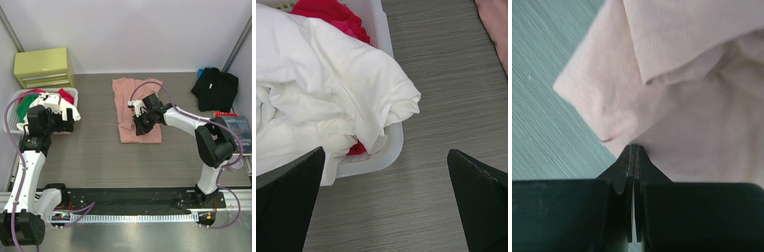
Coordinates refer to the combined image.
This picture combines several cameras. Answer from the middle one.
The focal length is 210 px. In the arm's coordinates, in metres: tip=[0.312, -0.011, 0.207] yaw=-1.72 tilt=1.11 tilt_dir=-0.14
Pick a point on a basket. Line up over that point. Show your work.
Basket: pixel (397, 137)
Where the gripper would land: (390, 160)
Error right in the picture ~ 0.007 m
Error up in the picture ~ 0.026 m
Picture right, in the arm's axes = (cos(yaw), sin(yaw)) = (cos(-1.72), sin(-1.72)) = (-0.149, -0.989)
Picture up, in the arm's axes = (-sin(yaw), cos(yaw)) = (0.989, -0.149)
Move = error right * picture right + error up * picture up = 0.007 * (-0.149, -0.989) + 0.026 * (0.989, -0.149) = (0.025, -0.011) m
Target = tip + move = (0.312, -0.011) + (0.025, -0.011) = (0.337, -0.022) m
Length of the move = sqrt(0.025**2 + (-0.011)**2) = 0.027 m
Lined up to begin with (within 0.02 m)? 0.027 >= 0.02, so no
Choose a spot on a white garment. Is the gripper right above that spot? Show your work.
White garment: pixel (314, 89)
Where the gripper would land: (390, 160)
Error right in the picture ~ -0.078 m
Error up in the picture ~ 0.070 m
Picture right, in the arm's axes = (cos(yaw), sin(yaw)) = (cos(-1.72), sin(-1.72)) = (-0.149, -0.989)
Picture up, in the arm's axes = (-sin(yaw), cos(yaw)) = (0.989, -0.149)
Move = error right * picture right + error up * picture up = -0.078 * (-0.149, -0.989) + 0.070 * (0.989, -0.149) = (0.081, 0.067) m
Target = tip + move = (0.312, -0.011) + (0.081, 0.067) = (0.393, 0.056) m
Length of the move = sqrt(0.081**2 + 0.067**2) = 0.105 m
Lined up (within 0.02 m)? 0.105 >= 0.02, so no
